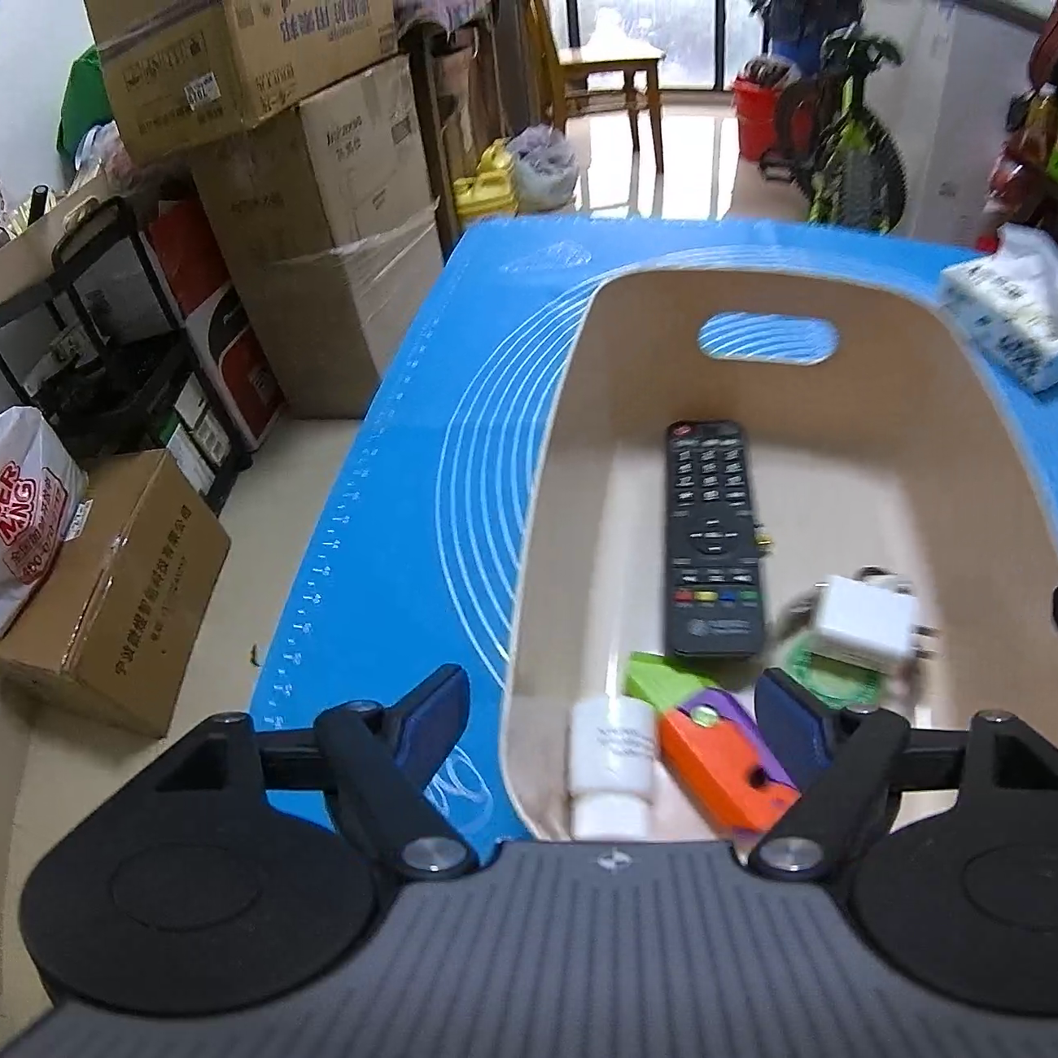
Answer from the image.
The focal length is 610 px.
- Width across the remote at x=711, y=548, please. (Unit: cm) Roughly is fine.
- About 5 centimeters
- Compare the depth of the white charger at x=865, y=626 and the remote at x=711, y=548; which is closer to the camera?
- The white charger
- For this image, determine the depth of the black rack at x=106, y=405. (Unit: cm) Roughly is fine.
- About 73 centimeters
